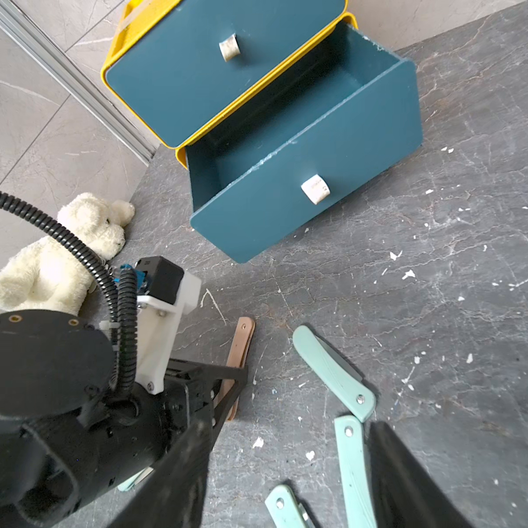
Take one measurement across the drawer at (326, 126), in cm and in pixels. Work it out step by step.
True size ~ 20.4 cm
Opposite edges: (198, 231), (409, 60)
Size in pixels = sqrt((409 - 198)**2 + (231 - 60)**2) = 272 px
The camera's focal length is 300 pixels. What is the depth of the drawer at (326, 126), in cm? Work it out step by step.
Depth = focal length * true size / size in pixels = 300 * 20.4 / 272 = 22.5 cm
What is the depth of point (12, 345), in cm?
12.6
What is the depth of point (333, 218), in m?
0.349
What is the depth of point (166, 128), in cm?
28.2
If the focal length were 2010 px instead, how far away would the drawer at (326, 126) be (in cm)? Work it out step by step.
Depth = focal length * true size / size in pixels = 2010 * 20.4 / 272 = 150.8 cm
